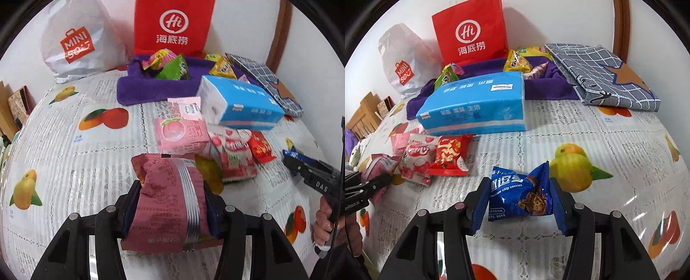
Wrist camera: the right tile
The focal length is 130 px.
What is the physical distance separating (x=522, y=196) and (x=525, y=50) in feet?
1.452

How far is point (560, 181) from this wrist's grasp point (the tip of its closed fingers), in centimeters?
3.9

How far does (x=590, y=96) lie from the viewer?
18.5 centimetres

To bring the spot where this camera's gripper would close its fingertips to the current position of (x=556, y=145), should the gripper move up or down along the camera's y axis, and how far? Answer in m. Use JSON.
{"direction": "up", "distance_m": 0.038}

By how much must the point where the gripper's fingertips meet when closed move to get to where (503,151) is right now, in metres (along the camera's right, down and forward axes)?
(-0.021, -0.031, 0.030)

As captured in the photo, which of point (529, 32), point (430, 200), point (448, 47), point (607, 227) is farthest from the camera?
point (529, 32)

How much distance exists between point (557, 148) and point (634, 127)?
0.522ft

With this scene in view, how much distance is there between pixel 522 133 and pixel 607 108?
170 mm

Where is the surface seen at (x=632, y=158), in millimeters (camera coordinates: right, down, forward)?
(151, 16, 132)

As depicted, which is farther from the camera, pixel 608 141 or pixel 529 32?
pixel 529 32

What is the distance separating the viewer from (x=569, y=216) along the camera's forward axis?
0.221 ft

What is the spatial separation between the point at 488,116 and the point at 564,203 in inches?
4.88

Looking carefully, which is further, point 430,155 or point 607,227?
point 430,155

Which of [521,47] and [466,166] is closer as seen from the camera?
[466,166]

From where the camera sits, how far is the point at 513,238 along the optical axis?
95 mm

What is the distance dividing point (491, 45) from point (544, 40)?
0.215 m

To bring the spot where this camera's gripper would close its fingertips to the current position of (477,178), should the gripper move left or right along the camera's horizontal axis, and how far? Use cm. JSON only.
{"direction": "left", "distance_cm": 4.7}

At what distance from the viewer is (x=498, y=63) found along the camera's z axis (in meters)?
0.340

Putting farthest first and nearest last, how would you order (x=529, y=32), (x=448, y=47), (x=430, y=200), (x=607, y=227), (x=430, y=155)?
(x=529, y=32)
(x=448, y=47)
(x=430, y=155)
(x=430, y=200)
(x=607, y=227)

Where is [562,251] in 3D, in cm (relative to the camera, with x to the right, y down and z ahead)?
(3.6, 8.9, 8.3)

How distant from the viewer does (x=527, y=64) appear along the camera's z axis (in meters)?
0.277

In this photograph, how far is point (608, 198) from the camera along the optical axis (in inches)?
4.20

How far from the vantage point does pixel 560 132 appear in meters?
0.171

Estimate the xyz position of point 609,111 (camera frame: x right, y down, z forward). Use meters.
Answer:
(0.161, -0.064, 0.196)

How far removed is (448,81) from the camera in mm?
238

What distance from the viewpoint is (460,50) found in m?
0.316

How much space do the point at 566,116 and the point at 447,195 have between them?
0.193 meters
